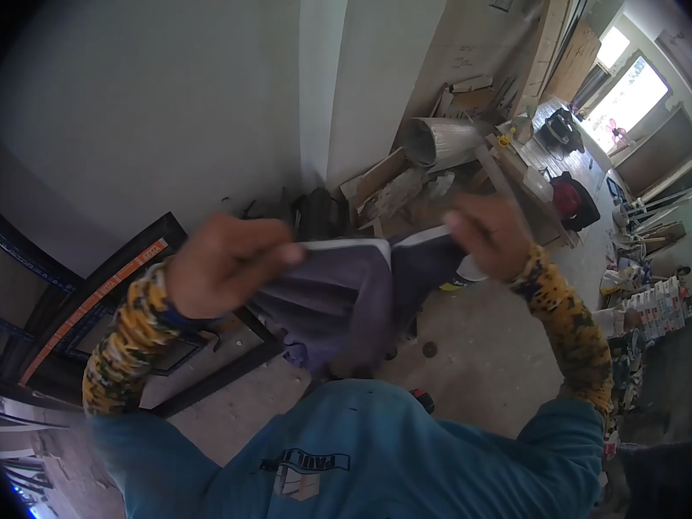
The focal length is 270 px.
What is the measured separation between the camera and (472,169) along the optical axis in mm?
1853

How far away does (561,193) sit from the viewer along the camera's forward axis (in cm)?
120.8

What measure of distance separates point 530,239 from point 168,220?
2.296 ft

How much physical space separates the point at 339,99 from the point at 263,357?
1260mm

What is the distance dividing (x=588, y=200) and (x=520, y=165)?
0.535 m

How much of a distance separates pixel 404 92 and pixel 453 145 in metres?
0.730

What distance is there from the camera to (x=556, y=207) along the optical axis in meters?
1.269

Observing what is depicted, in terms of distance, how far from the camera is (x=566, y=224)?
1.272 metres

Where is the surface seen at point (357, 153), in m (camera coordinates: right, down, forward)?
(0.042, -0.423, 0.995)

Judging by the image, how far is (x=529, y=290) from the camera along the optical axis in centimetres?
22.5

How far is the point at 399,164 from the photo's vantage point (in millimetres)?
1482

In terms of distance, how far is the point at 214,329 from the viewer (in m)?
1.227

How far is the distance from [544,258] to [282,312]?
0.296 metres

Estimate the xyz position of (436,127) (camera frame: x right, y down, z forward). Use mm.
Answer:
(495, -736, 1272)

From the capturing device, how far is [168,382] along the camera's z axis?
4.111 feet

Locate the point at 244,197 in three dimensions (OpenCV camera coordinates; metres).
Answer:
(-0.484, -0.296, 1.175)

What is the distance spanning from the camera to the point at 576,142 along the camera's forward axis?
5.808 ft

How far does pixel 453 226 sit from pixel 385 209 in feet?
4.492
